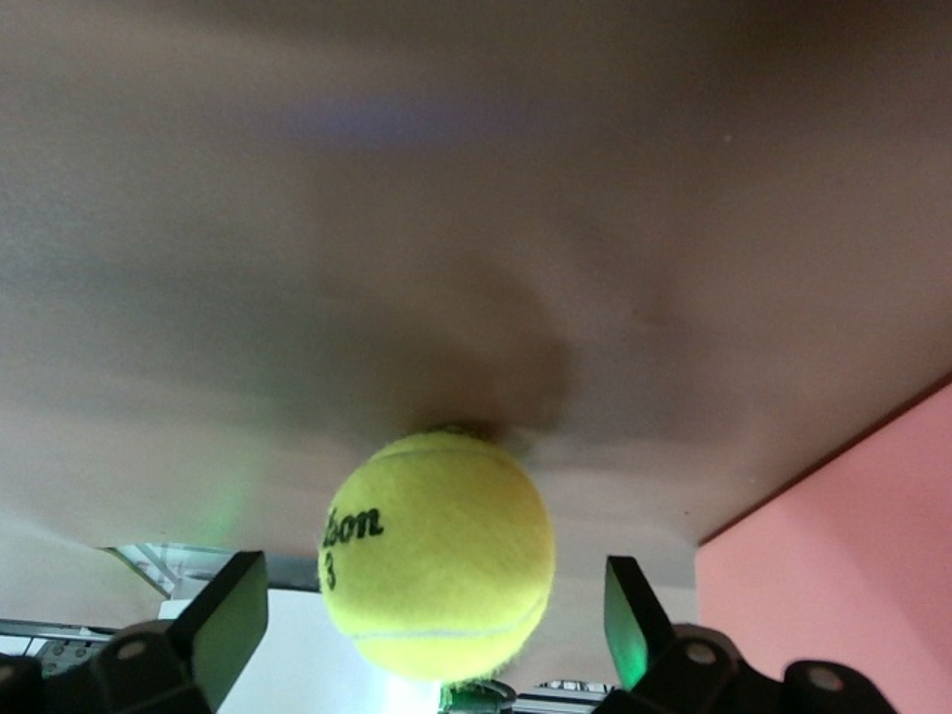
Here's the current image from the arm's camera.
required jaw opening for the tennis ball @ column 439, row 555: 0.063 m
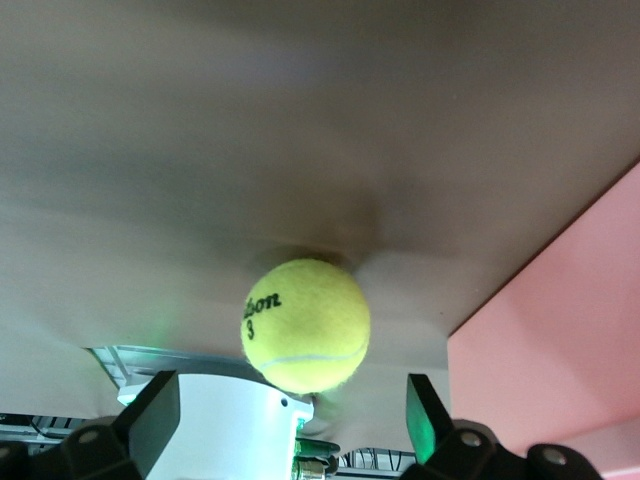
required jaw opening for the ball @ column 305, row 324: 0.065 m
